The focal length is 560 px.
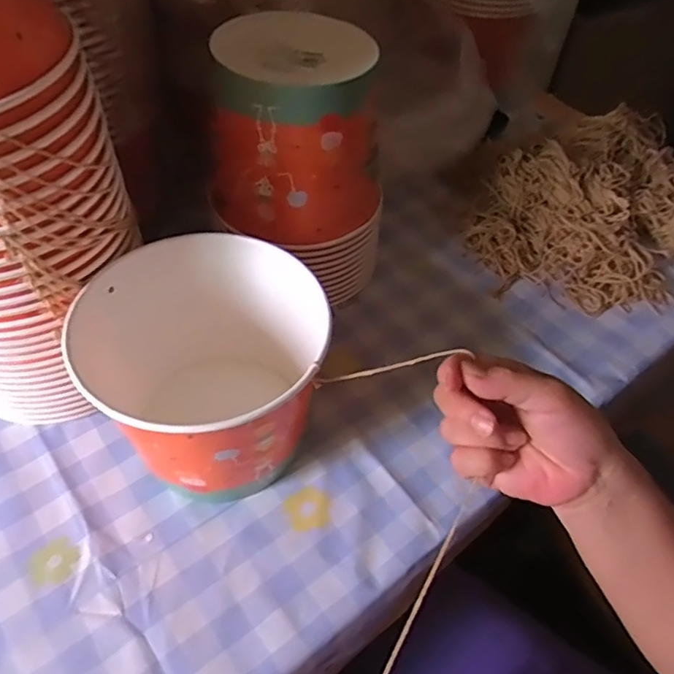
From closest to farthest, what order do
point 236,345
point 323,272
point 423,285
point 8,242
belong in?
point 8,242 < point 236,345 < point 323,272 < point 423,285

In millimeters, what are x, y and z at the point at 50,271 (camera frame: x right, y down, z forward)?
(-178, -41, 358)

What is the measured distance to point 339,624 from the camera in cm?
37.7

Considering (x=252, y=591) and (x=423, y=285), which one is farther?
(x=423, y=285)

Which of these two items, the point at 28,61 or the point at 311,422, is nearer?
the point at 28,61

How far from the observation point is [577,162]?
0.640 m

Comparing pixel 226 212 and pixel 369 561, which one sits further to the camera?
pixel 226 212

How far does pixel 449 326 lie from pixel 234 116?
0.274 metres

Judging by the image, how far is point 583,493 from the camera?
1.072 feet

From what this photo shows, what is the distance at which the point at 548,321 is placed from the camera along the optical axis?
0.566m

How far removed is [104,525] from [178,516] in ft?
0.170

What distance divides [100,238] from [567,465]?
1.076 ft

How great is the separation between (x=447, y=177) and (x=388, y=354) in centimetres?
28.3

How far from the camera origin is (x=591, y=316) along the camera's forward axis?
22.63 inches

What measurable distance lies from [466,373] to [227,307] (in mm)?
212

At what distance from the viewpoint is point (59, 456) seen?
0.449 metres

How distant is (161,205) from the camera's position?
0.584 metres

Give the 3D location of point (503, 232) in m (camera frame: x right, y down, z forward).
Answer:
(0.184, -0.115, 0.616)

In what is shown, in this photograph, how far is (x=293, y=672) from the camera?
0.362 meters

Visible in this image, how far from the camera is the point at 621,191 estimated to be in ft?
2.099

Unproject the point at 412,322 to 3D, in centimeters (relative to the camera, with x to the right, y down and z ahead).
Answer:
(7.5, -1.4, 55.5)

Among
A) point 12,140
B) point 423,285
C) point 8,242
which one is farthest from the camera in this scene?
point 423,285

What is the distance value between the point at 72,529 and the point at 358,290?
31.6 centimetres
